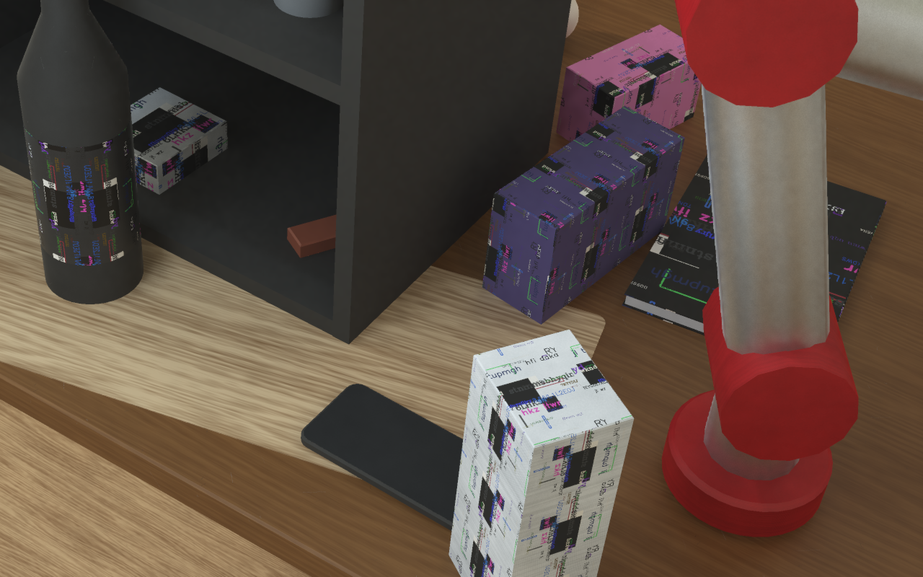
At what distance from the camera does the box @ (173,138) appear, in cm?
From where the picture was taken, the box @ (173,138) is about 121.8cm away.
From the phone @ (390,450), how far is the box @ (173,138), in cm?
Going straight from the phone @ (390,450) to the box @ (173,138) covers 35.8cm.
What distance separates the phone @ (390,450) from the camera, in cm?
The distance between the lens and the phone @ (390,450) is 103.2cm.
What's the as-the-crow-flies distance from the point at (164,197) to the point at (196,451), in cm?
The point at (164,197) and the point at (196,451) sit about 26.8cm from each other.
